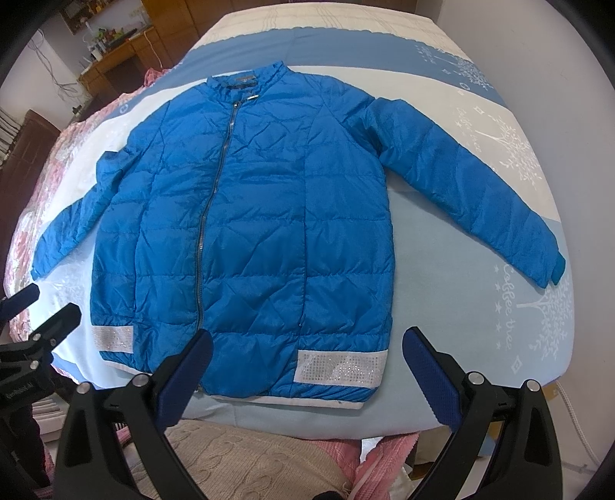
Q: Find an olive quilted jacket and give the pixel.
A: Not in this picture
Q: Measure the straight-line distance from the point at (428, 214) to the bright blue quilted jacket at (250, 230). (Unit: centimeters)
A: 22.4
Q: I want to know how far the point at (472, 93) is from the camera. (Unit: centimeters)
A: 34.6
